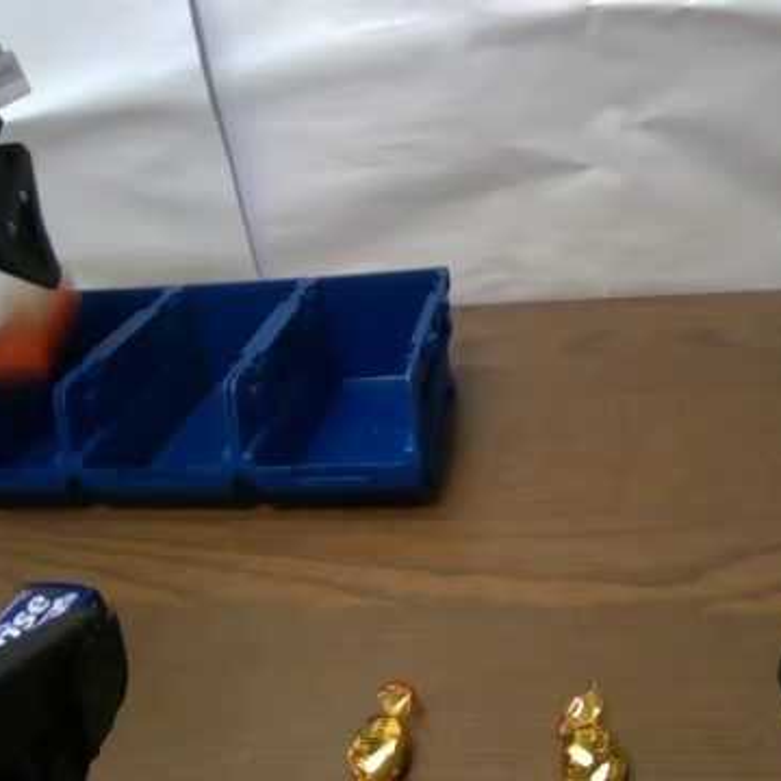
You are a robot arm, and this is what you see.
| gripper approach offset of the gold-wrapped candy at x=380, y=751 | 3.6 inches |
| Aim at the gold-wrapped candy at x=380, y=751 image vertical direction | Down |
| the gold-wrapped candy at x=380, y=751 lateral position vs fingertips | Left 1.2 inches |
